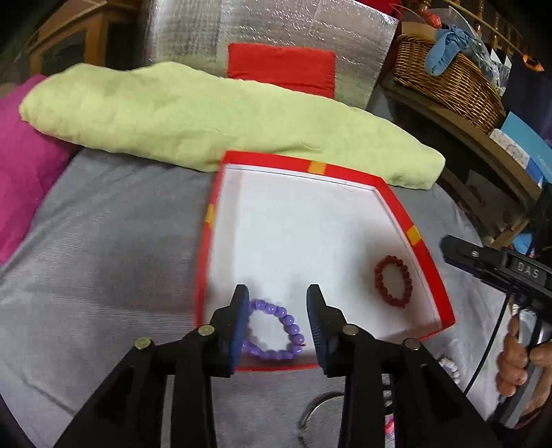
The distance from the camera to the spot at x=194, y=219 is 23.0 cm.
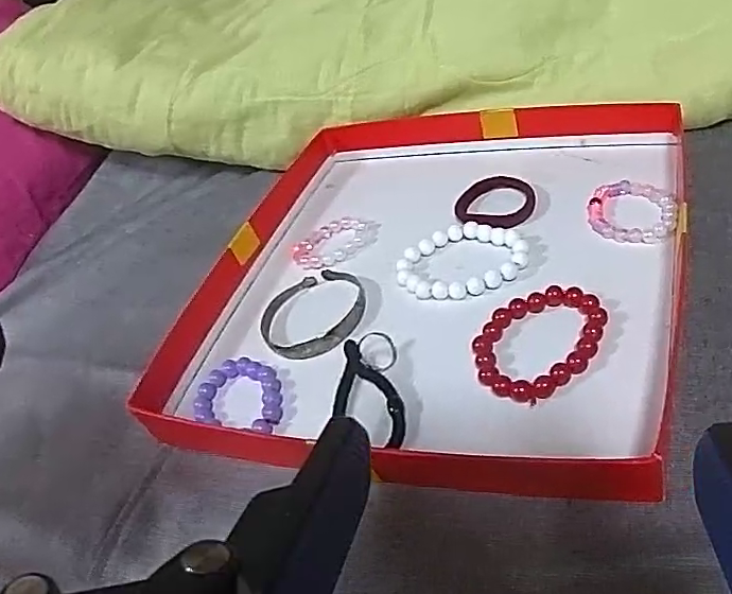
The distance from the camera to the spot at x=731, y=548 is 8.4 cm.
